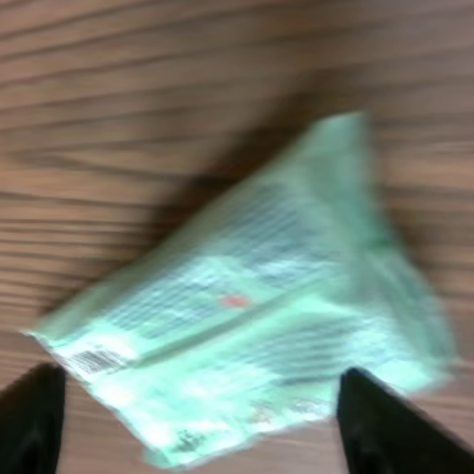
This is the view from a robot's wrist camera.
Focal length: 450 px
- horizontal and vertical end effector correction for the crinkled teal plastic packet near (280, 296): right by 2.0 cm and up by 0.5 cm
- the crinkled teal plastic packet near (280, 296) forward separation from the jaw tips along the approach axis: 2.7 cm
